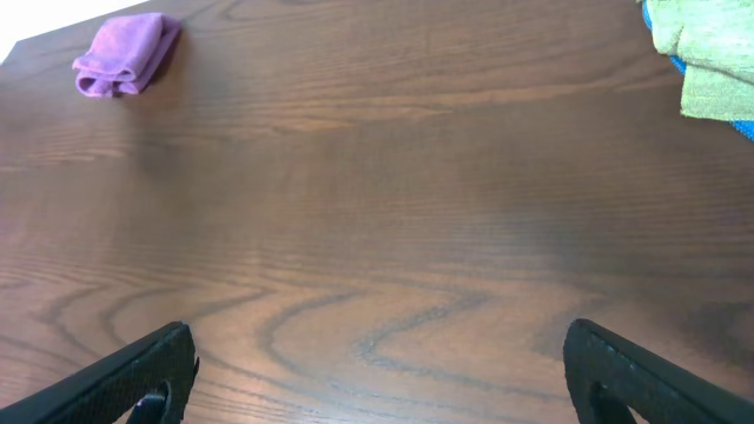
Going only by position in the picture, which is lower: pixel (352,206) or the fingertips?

In the picture, the fingertips appear lower than pixel (352,206).

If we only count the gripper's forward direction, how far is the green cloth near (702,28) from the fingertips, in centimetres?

Estimated 24.2 cm.

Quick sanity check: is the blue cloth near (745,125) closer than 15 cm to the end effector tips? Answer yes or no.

No.

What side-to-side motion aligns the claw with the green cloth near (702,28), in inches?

Probably 9.6 in to the right.

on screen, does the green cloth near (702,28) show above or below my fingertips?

The green cloth near (702,28) appears above the fingertips in the photo.

